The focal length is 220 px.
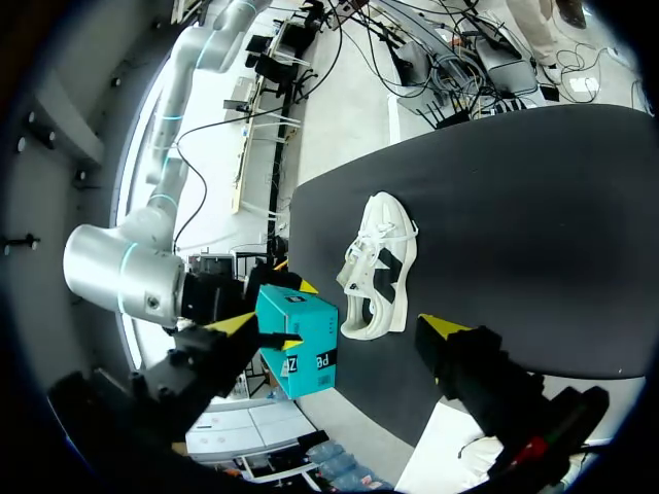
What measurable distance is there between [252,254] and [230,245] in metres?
0.386

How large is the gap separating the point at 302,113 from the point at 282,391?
4.225 metres

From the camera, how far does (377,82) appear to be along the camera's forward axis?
60.03 inches

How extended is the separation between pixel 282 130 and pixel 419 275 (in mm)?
3841

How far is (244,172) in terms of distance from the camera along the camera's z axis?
2533 mm

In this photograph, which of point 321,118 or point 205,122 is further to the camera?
point 205,122

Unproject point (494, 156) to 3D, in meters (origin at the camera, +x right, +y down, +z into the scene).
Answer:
(0.252, -0.134, 0.253)

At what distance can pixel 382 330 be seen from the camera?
38.0cm

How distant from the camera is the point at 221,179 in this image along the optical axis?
2.897 metres

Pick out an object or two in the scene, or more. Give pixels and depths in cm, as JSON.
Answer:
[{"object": "shoe", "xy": [376, 268], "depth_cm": 37.8}]

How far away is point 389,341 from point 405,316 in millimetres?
78

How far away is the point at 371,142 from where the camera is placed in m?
1.607

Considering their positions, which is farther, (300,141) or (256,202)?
(256,202)

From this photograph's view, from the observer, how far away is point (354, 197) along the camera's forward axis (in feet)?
1.813

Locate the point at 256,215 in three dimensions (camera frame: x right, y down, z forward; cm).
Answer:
(-122.8, -42.1, 326.7)

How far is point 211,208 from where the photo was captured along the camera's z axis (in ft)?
9.287

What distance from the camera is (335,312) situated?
58.7 cm

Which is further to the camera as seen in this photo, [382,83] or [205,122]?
[205,122]
